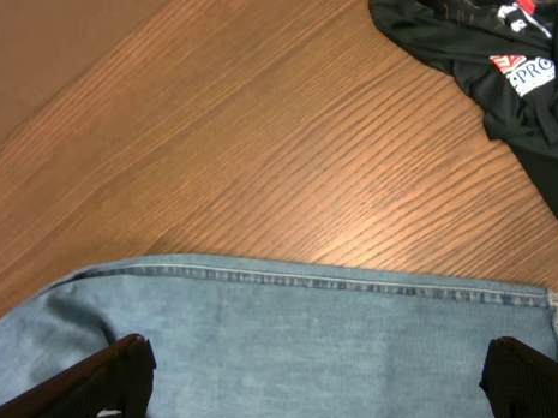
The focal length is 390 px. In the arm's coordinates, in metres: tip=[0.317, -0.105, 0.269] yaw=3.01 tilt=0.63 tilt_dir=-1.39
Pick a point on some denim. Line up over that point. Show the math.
Denim: at (304, 347)
Where the gripper would land: (384, 300)
Gap right in the image ≈ -0.077 m
Gap up in the image ≈ -0.046 m
Image right, in the arm's axes = (cos(yaw), sin(yaw)) = (cos(3.01), sin(3.01)) = (-0.991, 0.131)
Image up, in the arm's axes = (-sin(yaw), cos(yaw)) = (-0.131, -0.991)
Move = gap right × image right + gap up × image up = -0.077 × (-0.991, 0.131) + (-0.046) × (-0.131, -0.991) = (0.082, 0.035) m
Goal = tip + move = (0.317, -0.105) + (0.082, 0.035) = (0.399, -0.070) m
Distance to move = √(0.082² + 0.035²) = 0.089 m
Already lined up (within 0.02 m)? 0.089 ≥ 0.02, so no
